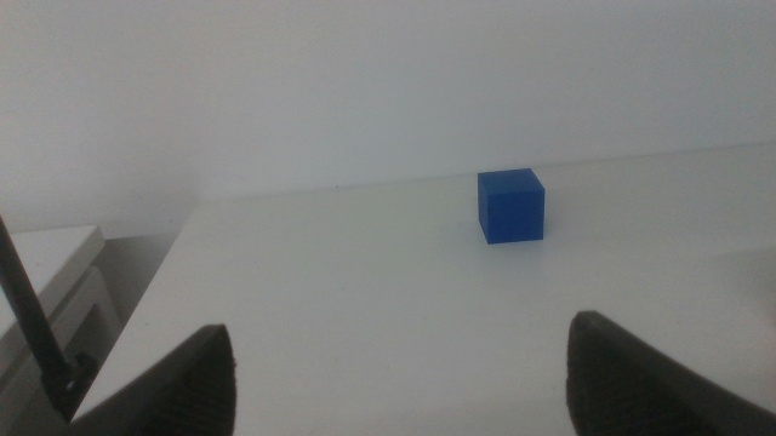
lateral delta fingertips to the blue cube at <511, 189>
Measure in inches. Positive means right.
4.1
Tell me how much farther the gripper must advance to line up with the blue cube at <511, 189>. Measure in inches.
13.9
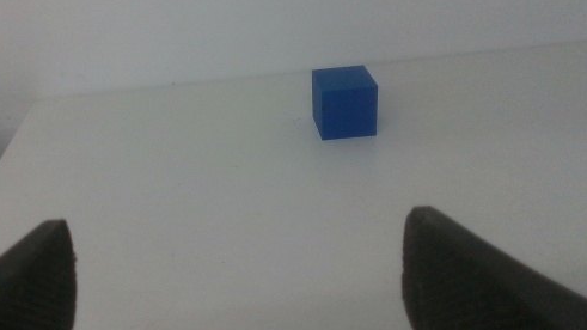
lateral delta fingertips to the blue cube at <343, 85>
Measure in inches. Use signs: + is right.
4.0
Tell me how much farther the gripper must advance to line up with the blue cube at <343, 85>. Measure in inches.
14.0
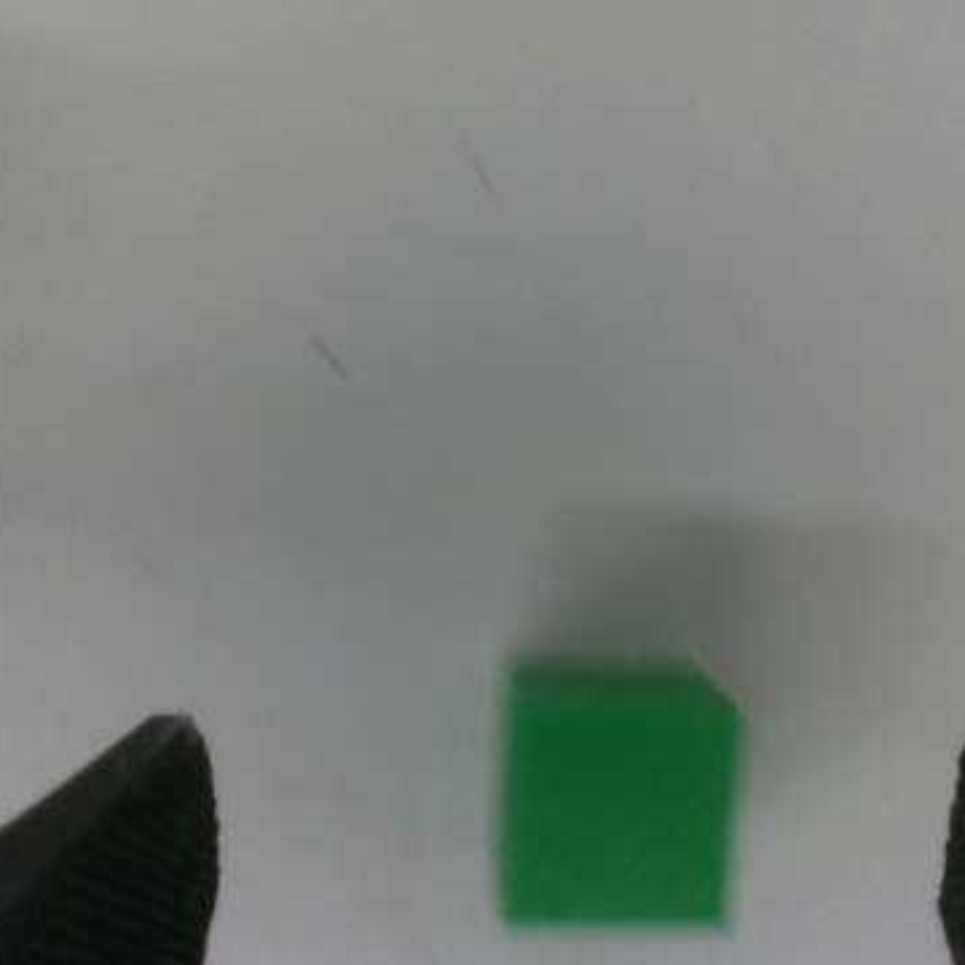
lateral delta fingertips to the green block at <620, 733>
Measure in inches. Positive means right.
0.6
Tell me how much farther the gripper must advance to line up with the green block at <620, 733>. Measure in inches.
4.5
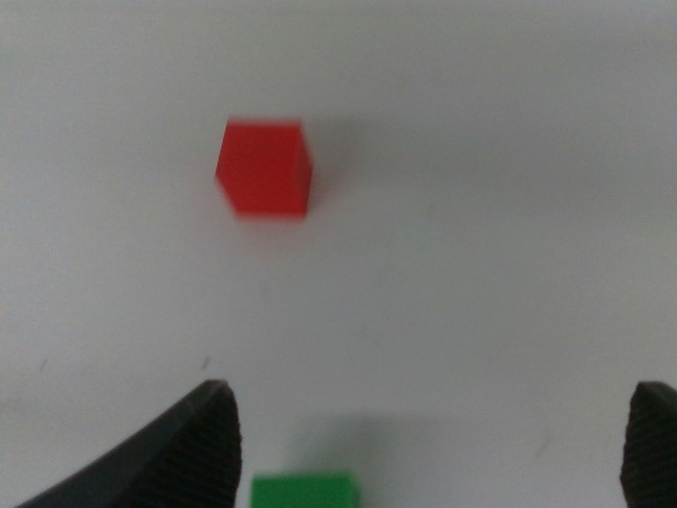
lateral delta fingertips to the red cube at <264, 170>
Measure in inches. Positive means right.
-3.8
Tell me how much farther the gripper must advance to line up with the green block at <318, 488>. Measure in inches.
6.2
